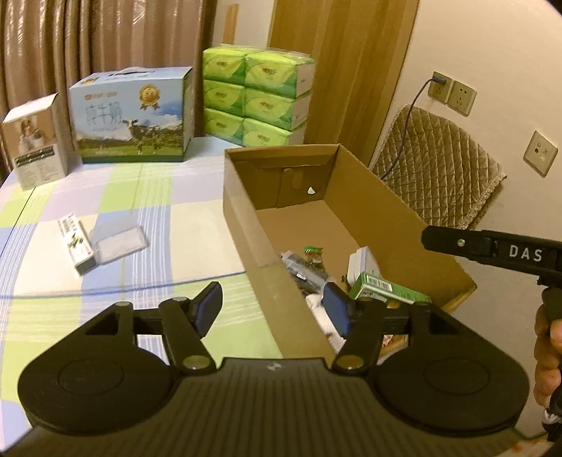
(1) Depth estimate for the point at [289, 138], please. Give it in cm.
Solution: It's 58.5 cm away.
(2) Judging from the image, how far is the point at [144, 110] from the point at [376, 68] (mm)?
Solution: ~708 mm
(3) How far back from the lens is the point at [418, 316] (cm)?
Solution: Looks like 7.8 cm.
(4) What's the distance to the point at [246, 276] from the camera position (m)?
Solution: I'd estimate 0.376 m.
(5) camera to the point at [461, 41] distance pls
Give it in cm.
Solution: The point at [461, 41] sits about 48.6 cm away.
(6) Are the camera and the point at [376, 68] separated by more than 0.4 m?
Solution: Yes
